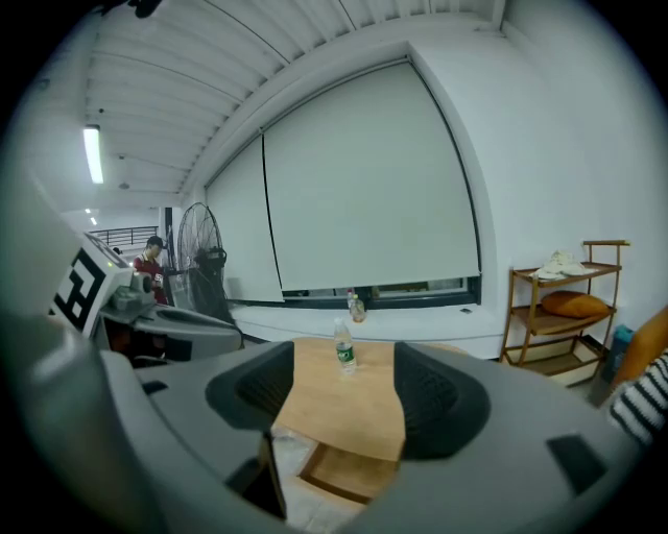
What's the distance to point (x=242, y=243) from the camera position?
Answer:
1.90 metres.
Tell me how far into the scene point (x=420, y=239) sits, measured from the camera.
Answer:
1.01 metres.
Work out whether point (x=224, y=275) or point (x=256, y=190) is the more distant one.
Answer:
Point (x=224, y=275).
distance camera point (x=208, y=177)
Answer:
2.12 metres.
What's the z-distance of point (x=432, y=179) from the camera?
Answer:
0.91 metres.
